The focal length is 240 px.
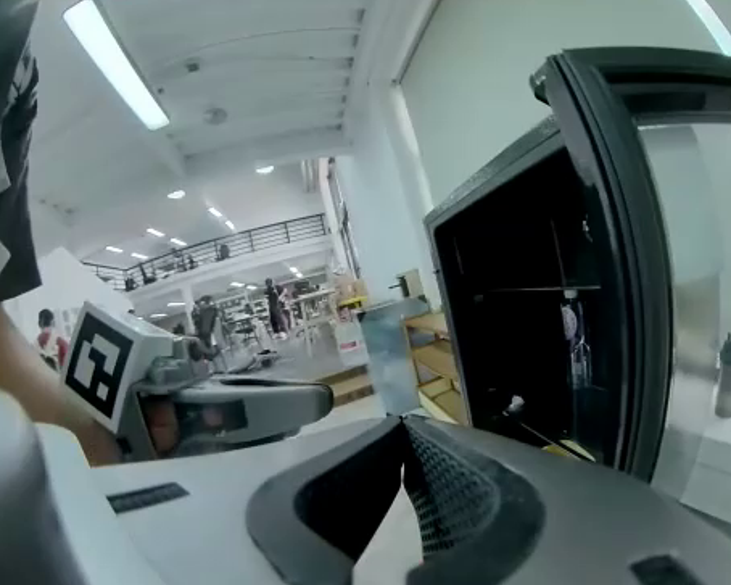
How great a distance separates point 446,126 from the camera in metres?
1.323

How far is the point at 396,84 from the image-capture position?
172.5cm

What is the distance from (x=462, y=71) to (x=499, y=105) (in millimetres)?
391

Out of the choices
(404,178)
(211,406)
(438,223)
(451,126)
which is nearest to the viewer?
(211,406)

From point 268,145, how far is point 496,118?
2.609 m

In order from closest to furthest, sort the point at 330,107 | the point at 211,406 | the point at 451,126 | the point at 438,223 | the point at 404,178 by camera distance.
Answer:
the point at 211,406, the point at 438,223, the point at 451,126, the point at 404,178, the point at 330,107

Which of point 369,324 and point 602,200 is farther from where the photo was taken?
point 369,324

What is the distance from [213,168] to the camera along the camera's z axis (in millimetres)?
2538

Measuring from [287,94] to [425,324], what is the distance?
2.494 metres

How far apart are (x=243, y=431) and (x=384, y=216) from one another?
2294 millimetres

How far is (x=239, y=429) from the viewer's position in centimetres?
15.5

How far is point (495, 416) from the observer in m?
0.446

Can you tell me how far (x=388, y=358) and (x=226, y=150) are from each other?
2.935 metres

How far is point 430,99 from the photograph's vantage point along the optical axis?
4.542ft

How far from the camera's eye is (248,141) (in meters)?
2.533

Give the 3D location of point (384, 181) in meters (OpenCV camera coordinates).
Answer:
(0.145, -0.985, 2.043)

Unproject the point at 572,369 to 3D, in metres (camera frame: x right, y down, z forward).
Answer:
(0.463, 0.181, 0.420)

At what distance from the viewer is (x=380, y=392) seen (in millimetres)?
1670

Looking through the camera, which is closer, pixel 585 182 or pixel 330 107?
pixel 585 182

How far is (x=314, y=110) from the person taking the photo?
2.327 m

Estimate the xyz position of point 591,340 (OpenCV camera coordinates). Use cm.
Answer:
(46.1, 10.3, 36.9)

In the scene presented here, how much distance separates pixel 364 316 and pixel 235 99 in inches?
92.37

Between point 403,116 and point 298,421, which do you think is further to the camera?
point 403,116
